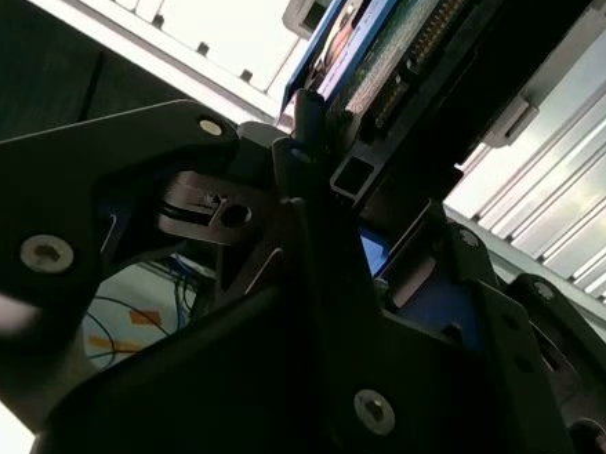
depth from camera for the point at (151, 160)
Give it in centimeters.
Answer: 10cm from the camera.
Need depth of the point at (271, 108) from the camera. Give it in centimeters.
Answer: Its depth is about 45cm.
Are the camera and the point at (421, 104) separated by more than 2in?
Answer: yep
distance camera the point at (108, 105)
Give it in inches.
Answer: That's 53in.
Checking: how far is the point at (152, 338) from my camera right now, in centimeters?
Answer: Looks like 159cm.
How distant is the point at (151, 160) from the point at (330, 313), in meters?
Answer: ~0.04m
